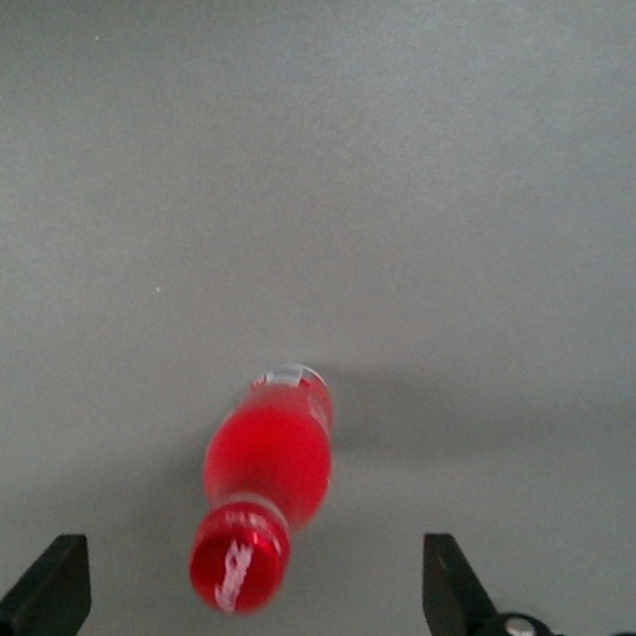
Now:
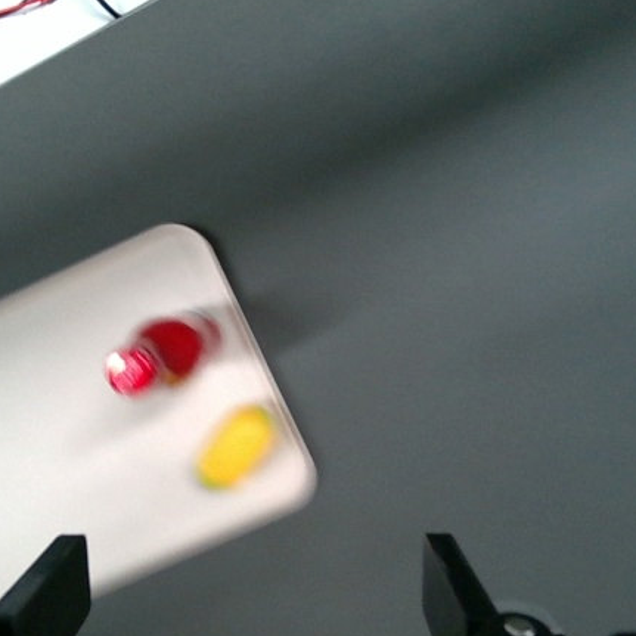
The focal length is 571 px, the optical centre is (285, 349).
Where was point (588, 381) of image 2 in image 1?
[403, 341]
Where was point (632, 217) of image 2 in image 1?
[508, 75]
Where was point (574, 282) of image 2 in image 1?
[399, 173]
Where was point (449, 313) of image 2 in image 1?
[188, 197]
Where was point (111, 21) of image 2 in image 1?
out of view
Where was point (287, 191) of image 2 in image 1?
out of view
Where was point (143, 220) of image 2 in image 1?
out of view
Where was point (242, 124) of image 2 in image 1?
out of view
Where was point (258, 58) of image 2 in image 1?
out of view
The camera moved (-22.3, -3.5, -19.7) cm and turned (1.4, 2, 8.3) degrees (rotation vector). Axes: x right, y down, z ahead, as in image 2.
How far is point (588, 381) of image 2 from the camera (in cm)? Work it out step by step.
In image 1: (403, 341)
Lens distortion: small
Without the rotation = (403, 341) rotated by (-1.4, -2, -8.3) degrees = (381, 340)
Parallax in x = 381 - 588 = -207 px
Pixels from centre = 381 - 285 = 96 px
Depth = (focal length * move right - pixels from centre * move ahead) / parallax = (571 * (-22.3) - 96 * (-19.7)) / (-207) = (-12733.3 - (-1891.2)) / (-207) = -10842.1 / (-207) = 52.4 cm
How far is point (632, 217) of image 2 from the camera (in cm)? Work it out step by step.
In image 1: (508, 75)
Lens distortion: small
Without the rotation = (508, 75) rotated by (-1.4, -2, -8.3) degrees = (443, 68)
Parallax in x = 443 - 632 = -189 px
Pixels from centre = 443 - 285 = 158 px
Depth = (focal length * move right - pixels from centre * move ahead) / parallax = (571 * (-22.3) - 158 * (-19.7)) / (-189) = (-12733.3 - (-3112.6)) / (-189) = -9620.7 / (-189) = 50.9 cm
